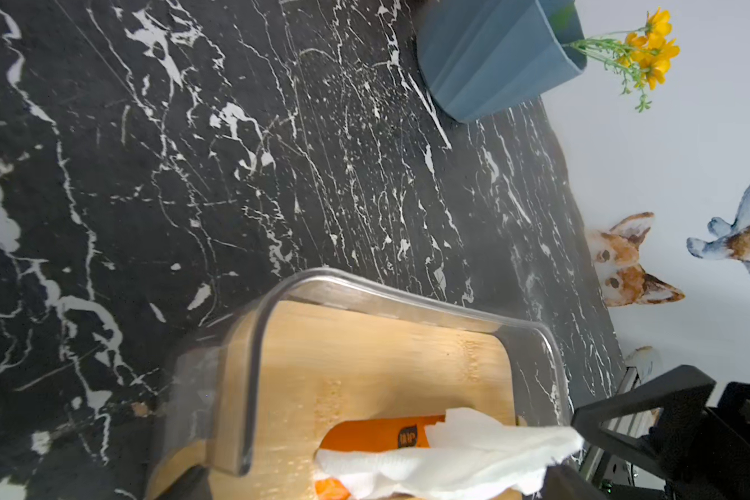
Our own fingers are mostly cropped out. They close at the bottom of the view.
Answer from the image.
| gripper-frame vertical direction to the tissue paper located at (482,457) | Down. |
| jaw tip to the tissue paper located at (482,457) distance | 61 mm. |
